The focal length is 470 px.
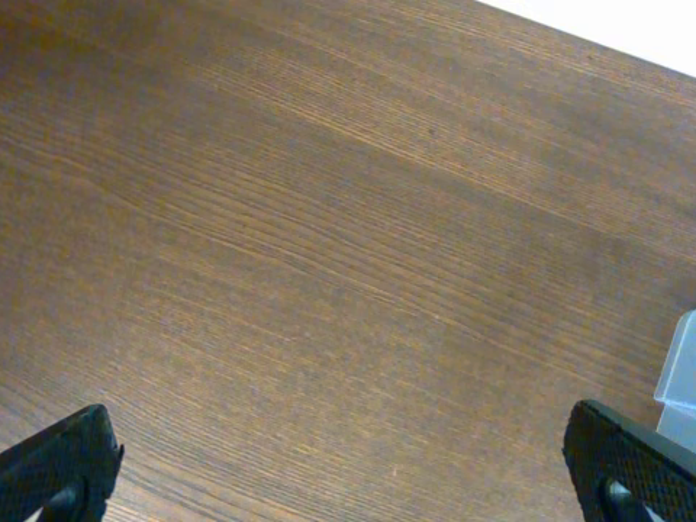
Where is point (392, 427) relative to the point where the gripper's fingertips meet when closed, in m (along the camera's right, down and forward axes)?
(0.029, 0.072, 0.205)

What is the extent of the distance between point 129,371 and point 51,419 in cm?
5.6

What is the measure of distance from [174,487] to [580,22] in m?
0.435

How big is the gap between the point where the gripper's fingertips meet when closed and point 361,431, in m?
0.217

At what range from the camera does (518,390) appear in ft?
1.005

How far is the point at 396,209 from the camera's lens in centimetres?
33.0

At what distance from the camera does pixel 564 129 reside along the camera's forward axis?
0.346 m

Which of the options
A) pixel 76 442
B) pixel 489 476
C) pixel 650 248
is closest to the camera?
pixel 76 442

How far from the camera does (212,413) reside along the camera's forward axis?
300 millimetres

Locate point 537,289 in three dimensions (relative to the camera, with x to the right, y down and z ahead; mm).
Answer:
(129, 19, 320)

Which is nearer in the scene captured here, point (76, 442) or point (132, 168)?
point (76, 442)

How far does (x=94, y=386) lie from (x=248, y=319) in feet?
0.350

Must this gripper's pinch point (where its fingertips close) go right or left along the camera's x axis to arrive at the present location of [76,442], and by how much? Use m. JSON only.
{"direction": "left", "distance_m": 0.046}

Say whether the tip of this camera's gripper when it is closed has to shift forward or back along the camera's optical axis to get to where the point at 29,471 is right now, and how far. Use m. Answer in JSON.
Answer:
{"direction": "back", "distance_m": 0.025}

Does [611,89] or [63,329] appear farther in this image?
[611,89]

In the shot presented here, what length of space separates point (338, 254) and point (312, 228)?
0.026 meters

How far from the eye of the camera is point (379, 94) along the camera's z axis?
0.348 meters

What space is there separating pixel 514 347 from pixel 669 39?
0.843 ft

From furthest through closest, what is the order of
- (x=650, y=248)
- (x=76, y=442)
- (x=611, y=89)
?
1. (x=611, y=89)
2. (x=650, y=248)
3. (x=76, y=442)

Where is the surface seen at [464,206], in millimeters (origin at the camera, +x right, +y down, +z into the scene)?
(82, -38, 332)

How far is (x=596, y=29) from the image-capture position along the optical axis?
35.6 centimetres

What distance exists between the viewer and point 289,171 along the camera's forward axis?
1.097ft

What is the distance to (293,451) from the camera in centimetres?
29.6

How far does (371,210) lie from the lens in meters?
0.330

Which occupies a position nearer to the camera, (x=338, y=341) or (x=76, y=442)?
(x=76, y=442)

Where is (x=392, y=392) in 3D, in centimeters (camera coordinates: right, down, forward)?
(2.9, 8.5, 30.4)
